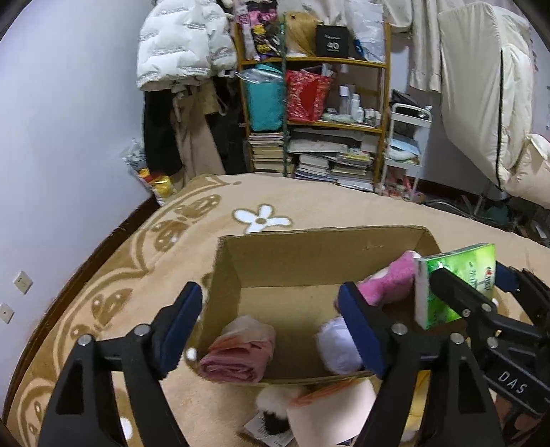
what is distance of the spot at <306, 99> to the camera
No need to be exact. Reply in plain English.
883 millimeters, roughly.

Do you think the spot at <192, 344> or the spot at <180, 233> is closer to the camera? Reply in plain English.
Going with the spot at <192, 344>.

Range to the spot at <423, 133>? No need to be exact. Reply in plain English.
About 991 millimeters.

